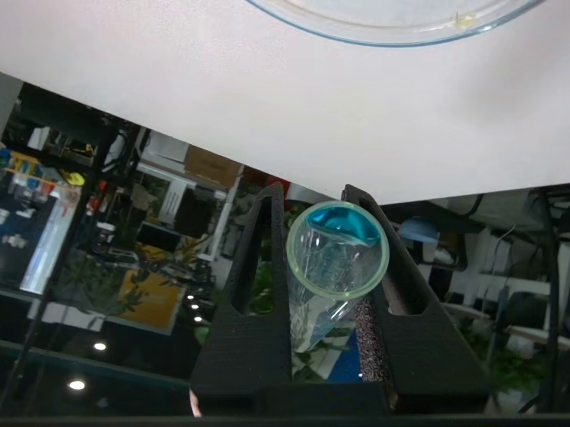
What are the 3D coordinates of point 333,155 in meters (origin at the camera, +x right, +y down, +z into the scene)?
(0.043, -0.052, 0.338)

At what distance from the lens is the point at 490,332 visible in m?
2.612

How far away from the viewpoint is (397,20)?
0.103 metres

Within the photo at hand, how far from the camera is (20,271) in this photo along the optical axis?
348.6 centimetres

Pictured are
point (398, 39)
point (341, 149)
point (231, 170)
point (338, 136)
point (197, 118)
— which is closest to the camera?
point (398, 39)

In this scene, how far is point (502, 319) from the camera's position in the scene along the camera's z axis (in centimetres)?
257.8

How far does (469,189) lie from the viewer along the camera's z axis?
309 millimetres

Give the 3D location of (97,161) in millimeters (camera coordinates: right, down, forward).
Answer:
(-758, -212, 1534)

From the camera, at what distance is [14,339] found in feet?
11.559

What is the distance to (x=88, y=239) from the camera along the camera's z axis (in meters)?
2.489

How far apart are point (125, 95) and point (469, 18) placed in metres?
0.345

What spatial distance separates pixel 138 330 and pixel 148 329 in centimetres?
8.9

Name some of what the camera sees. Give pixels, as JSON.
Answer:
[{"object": "clear beaker", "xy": [382, 44]}]

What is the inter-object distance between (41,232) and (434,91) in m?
3.922

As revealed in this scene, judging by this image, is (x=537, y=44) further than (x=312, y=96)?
No

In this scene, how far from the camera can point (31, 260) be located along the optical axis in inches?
136.21

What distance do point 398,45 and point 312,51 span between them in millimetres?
97

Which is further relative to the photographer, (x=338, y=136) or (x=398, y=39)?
(x=338, y=136)
